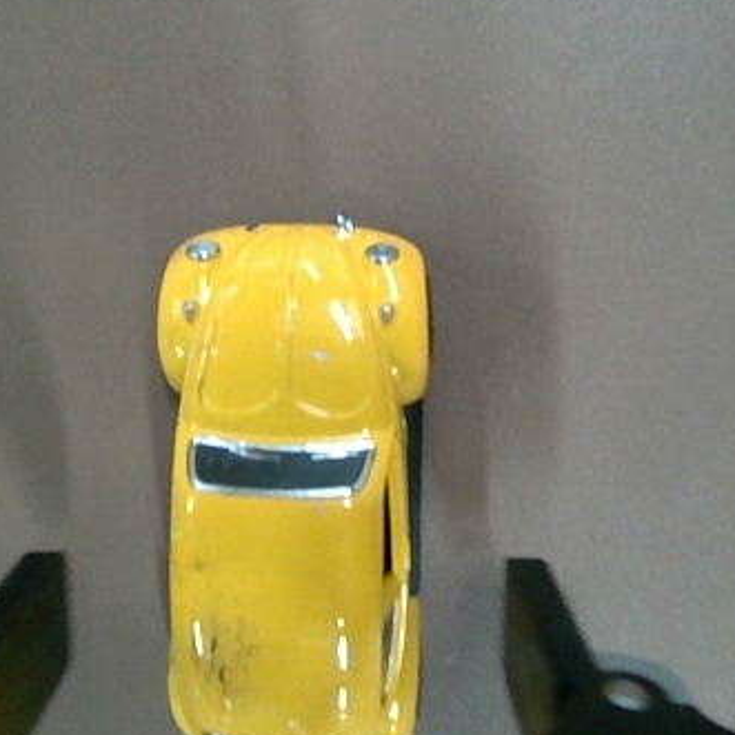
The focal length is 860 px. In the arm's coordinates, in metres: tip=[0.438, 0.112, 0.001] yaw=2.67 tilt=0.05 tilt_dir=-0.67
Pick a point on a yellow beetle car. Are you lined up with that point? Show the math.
Yellow beetle car: pixel (294, 511)
Going straight down, the gripper lands at: (293, 584)
Gap right in the image ≈ 0.004 m
Gap up in the image ≈ 0.028 m
Image right, in the arm's axes = (cos(yaw), sin(yaw)) = (cos(2.67), sin(2.67)) = (-0.891, 0.454)
Image up, in the arm's axes = (-sin(yaw), cos(yaw)) = (-0.454, -0.891)
Move = gap right · image right + gap up · image up = 0.004 · (-0.891, 0.454) + 0.028 · (-0.454, -0.891) = (-0.016, -0.023) m
Target = tip + move = (0.438, 0.112) + (-0.016, -0.023) = (0.422, 0.089) m
Length of the move = √((-0.016)² + (-0.023)²) = 0.028 m
Lined up (within 0.02 m)? 0.028 ≥ 0.02, so no
